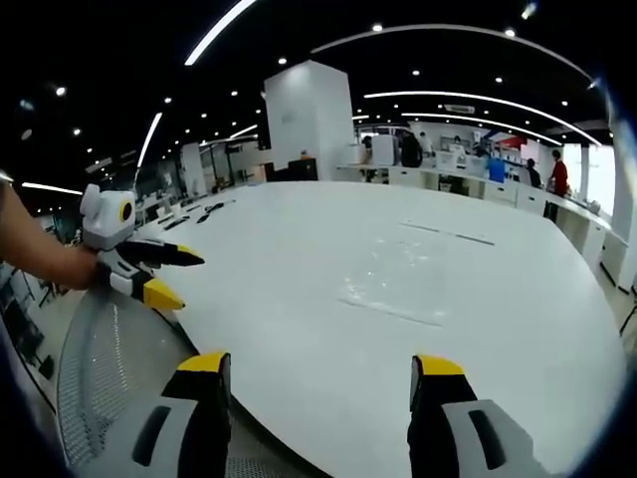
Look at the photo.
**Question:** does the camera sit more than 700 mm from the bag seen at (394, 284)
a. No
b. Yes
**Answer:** a.

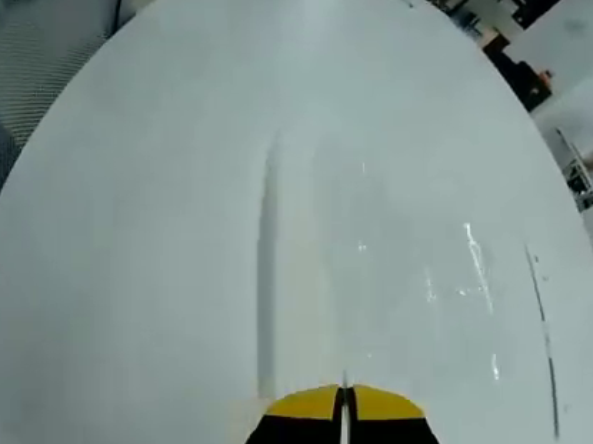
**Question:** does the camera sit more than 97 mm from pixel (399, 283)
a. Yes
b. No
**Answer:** a.

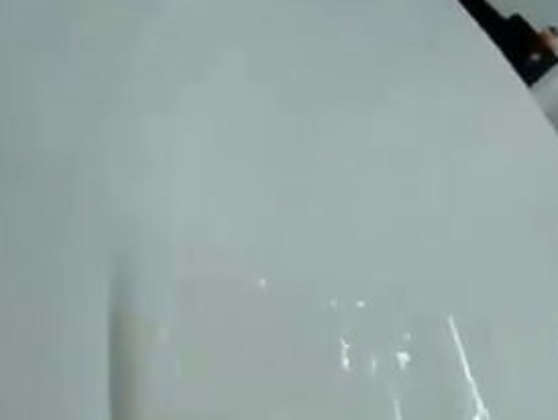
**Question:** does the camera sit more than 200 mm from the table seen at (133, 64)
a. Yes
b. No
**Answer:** a.

